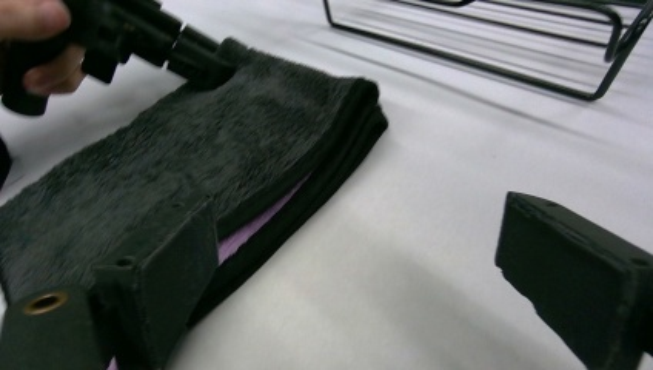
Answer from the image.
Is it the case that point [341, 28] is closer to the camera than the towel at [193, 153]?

no

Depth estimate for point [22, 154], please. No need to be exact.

About 25 centimeters from the camera.

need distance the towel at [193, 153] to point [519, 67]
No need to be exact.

About 20 centimeters.

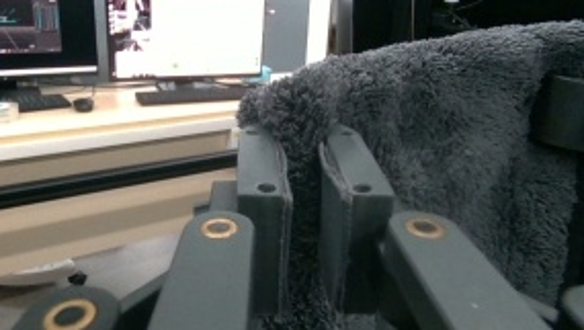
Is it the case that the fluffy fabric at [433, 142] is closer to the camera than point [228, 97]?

yes

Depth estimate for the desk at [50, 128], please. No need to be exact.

About 115 centimeters from the camera.

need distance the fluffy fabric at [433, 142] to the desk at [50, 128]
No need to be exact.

About 123 centimeters.

